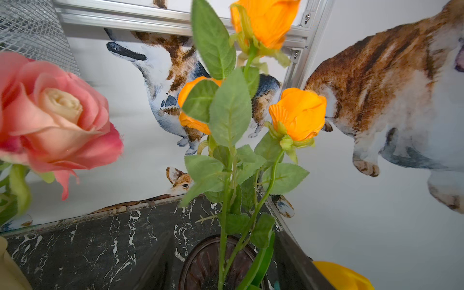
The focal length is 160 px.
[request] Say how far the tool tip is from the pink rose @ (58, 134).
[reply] Approx. 11.3 centimetres.
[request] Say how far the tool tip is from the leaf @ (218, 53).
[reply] Approx. 11.1 centimetres.
